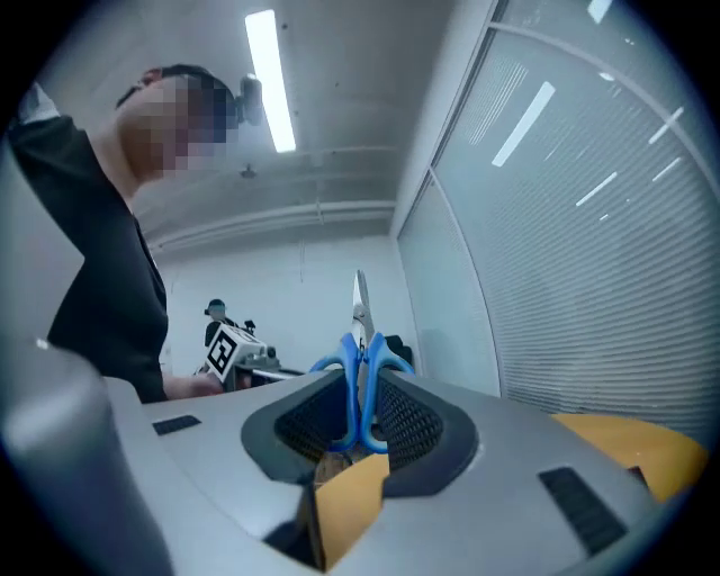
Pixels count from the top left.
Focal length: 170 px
**Question:** Is point (245, 349) farther from the camera than point (367, 171), or is it the other way around? Format: JSON
**Answer:** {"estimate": "point (367, 171)"}

**Question:** Is point (459, 366) nearer to the point the photo was taken from than point (342, 266)? Format: JSON
**Answer:** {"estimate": true}

**Question:** How far apart are point (342, 266) and point (245, 349) in real space, point to point? (in metres) Format: JSON
**Answer:** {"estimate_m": 2.15}

**Question:** please estimate depth for point (233, 222)
(in metres) Format: JSON
**Answer:** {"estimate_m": 1.88}

**Question:** Report the depth value at point (380, 216). (in metres) Format: JSON
**Answer:** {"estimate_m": 2.21}

